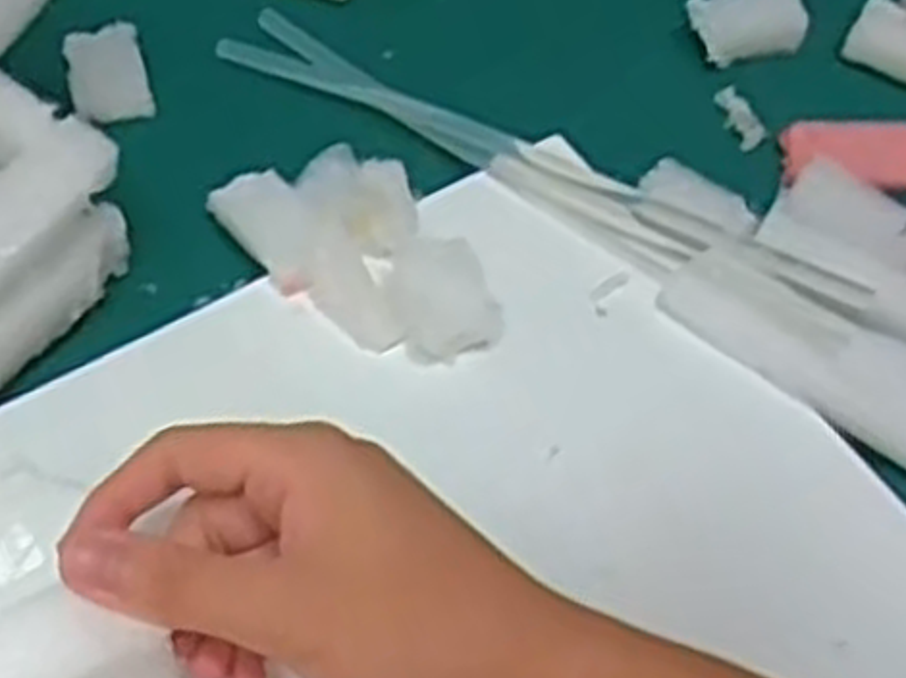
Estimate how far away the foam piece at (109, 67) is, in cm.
56.7
